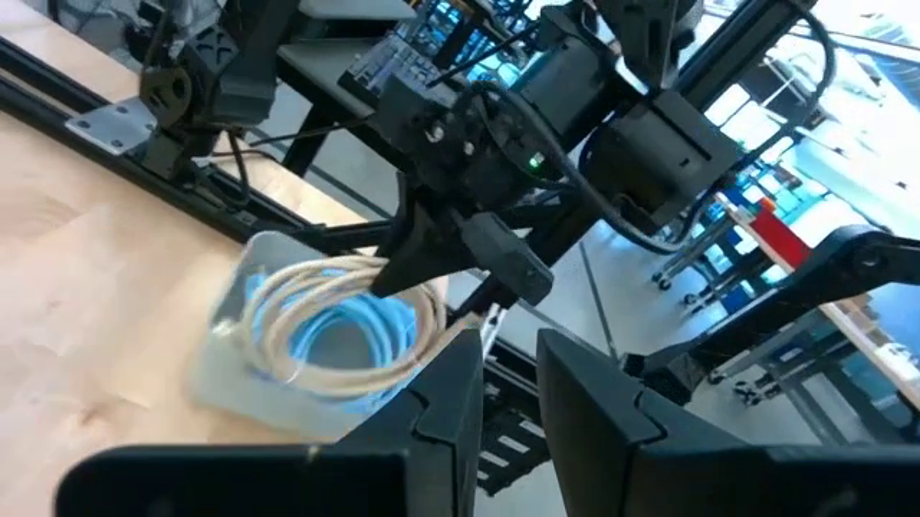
TCP advance needed to reach the bin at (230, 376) - 208 mm
L/R offset from the fingertips to the cream coil - left: 115 mm
the bin offset from gripper (L/R) - left: 190 mm
end effector to the cream coil axial - 242 mm
